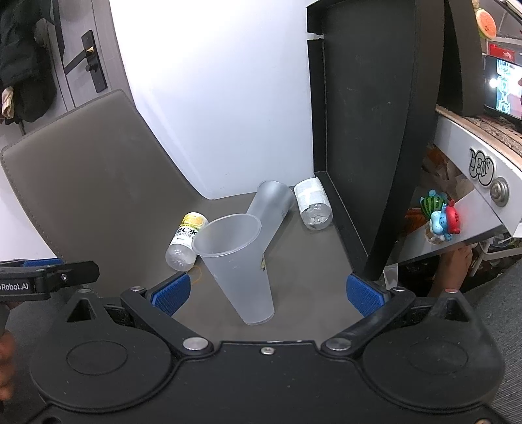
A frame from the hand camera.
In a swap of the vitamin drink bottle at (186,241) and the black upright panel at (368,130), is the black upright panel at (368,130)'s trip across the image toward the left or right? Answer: Left.
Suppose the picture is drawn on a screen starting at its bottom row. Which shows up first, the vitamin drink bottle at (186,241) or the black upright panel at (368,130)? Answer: The vitamin drink bottle.
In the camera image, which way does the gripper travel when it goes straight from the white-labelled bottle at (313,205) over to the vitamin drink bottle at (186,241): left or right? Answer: Left.
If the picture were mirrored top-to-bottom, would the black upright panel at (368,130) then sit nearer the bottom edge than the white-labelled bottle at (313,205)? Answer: Yes.
